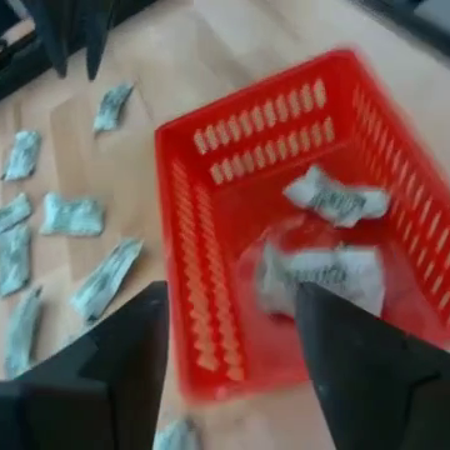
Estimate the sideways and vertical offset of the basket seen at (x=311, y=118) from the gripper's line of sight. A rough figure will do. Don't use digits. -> right: five centimetres, up: four centimetres
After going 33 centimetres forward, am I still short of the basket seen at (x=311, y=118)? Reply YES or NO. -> NO
